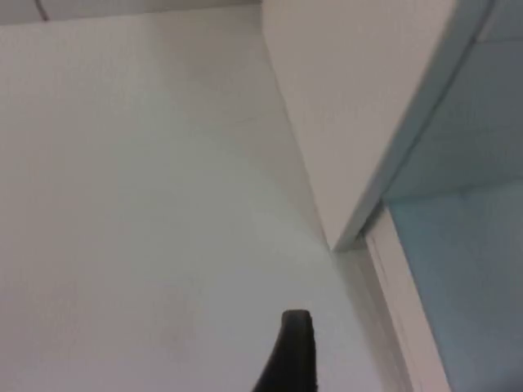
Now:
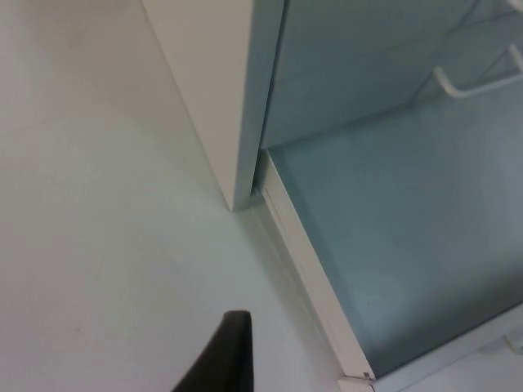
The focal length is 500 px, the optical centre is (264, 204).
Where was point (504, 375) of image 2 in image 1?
out of view
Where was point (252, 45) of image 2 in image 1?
[414, 105]
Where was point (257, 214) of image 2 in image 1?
[357, 259]
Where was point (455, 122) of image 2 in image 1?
out of view
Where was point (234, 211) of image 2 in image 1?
[334, 251]
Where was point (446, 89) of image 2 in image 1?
out of view
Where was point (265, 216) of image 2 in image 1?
[364, 262]
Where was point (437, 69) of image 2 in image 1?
out of view
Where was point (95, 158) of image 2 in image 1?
[208, 181]
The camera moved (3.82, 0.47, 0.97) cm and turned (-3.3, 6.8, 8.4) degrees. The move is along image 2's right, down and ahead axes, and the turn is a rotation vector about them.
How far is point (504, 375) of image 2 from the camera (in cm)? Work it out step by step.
Same point in image 1: out of view, so can't triangulate
Estimated depth ≈ 39.9 cm
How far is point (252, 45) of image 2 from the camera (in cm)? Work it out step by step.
Same point in image 1: (414, 105)
Lens distortion: small
With the camera's turn undone = (414, 105) rotated by (3.3, -6.8, -8.4) degrees = (335, 61)
Disparity in x = 335 - 252 = 83 px
Pixels from centre = 335 - 264 = 71 px
Depth = (focal length × move right - pixels from centre × move ahead) / disparity = (500 × 3.82 - 71 × 0.97) / 83 = (1910 - 68.87) / 83 = 1841.13 / 83 = 22.2 cm
